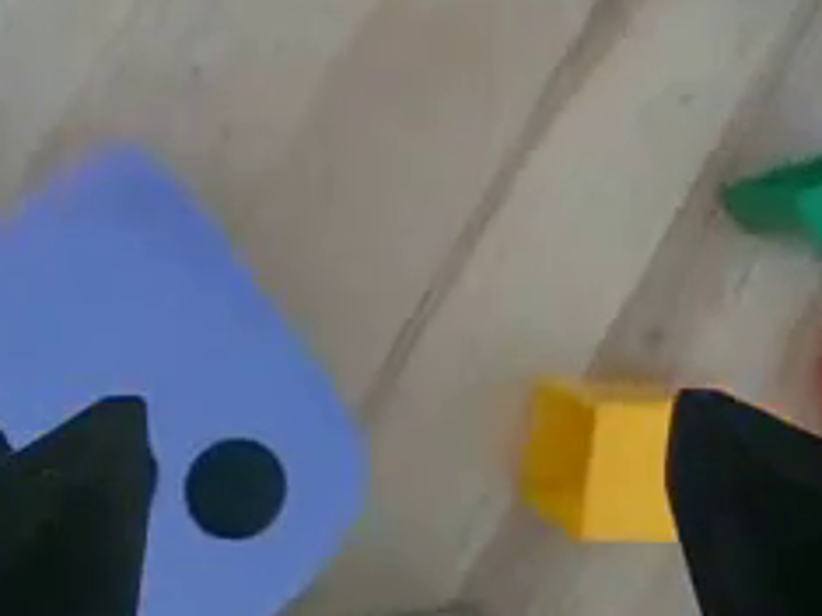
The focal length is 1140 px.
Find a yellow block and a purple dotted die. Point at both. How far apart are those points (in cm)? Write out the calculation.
Yellow block: pixel (592, 467), depth ≈ 25.2 cm
Purple dotted die: pixel (96, 302), depth ≈ 17.3 cm
Difference in the image plane ≈ 10.5 cm
Depth difference = 25.2 - 17.3 = 7.9 cm
Straight-line distance = sqrt(difference in the image plane^2 + depth difference^2) = sqrt(10.5^2 + 7.9^2) = 13.1 cm
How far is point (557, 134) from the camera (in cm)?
27.7
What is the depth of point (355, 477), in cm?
19.0
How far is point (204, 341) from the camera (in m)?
0.177
